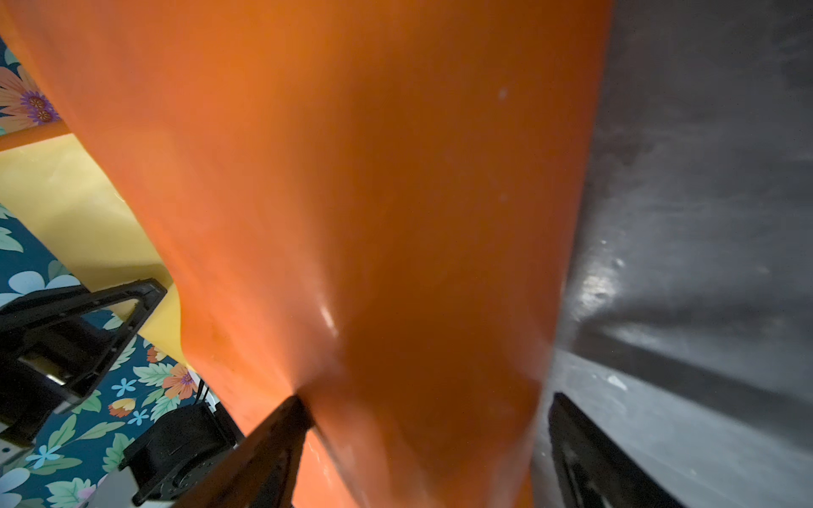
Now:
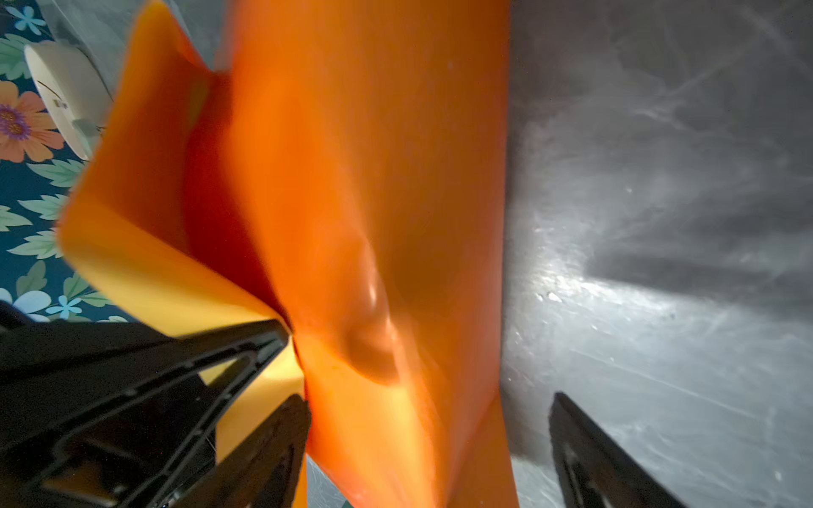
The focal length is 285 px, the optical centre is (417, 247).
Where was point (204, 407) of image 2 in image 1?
moved
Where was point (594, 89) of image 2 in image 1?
[725, 115]
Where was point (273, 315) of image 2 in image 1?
moved
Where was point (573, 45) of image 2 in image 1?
[698, 44]
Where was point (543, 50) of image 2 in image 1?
[642, 50]
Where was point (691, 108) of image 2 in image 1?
out of view
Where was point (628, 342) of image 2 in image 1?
[722, 460]
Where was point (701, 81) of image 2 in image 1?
out of view
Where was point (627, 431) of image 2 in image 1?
out of view
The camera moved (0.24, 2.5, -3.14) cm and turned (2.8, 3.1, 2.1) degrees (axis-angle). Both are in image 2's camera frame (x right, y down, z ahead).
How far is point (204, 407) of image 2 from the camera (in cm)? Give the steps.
Match in image 1: it moved, so can't triangulate
Depth ≈ 10.3 cm
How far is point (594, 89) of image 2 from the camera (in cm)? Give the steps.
Match in image 1: (725, 115)
Lens distortion: small, but non-square pixels can throw off triangulation
Depth ≈ 9.9 cm
